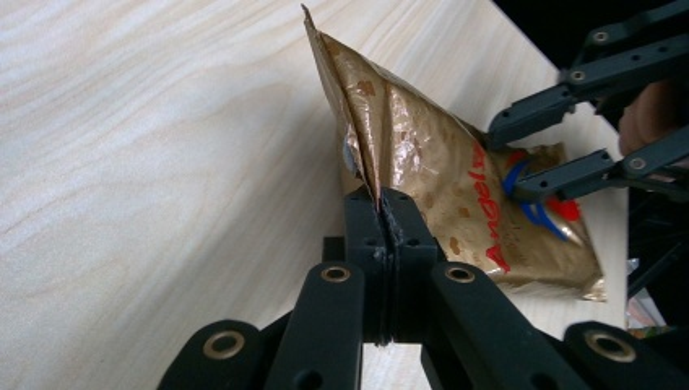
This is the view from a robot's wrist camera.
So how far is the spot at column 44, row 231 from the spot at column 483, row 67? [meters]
approx. 0.251 m
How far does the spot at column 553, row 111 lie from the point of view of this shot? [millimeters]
approx. 169 mm
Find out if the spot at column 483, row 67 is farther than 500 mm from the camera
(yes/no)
no
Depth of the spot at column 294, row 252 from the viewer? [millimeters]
approx. 129 mm
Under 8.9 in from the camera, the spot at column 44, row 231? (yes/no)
yes
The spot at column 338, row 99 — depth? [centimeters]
approx. 9.7 cm
